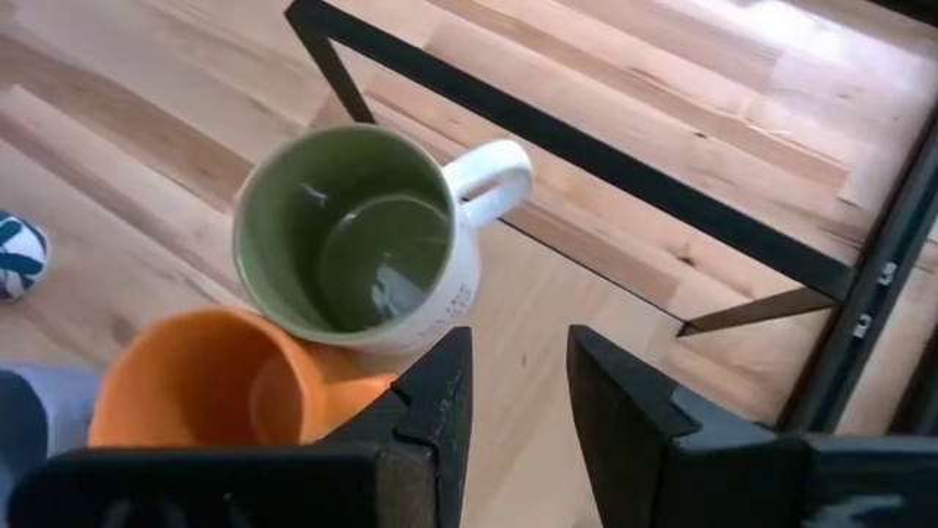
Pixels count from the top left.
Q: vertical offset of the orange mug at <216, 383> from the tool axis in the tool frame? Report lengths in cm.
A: 8.4 down
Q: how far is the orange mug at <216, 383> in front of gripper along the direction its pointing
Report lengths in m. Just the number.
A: 0.105
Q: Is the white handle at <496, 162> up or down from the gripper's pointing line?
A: up
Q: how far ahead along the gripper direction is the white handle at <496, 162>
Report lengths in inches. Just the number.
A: 4.5
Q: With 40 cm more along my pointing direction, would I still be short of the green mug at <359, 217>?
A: no
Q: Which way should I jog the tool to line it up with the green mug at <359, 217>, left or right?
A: left
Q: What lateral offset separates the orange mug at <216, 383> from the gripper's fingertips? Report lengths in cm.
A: 14.3 left
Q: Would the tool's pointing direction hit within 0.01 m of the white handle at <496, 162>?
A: no
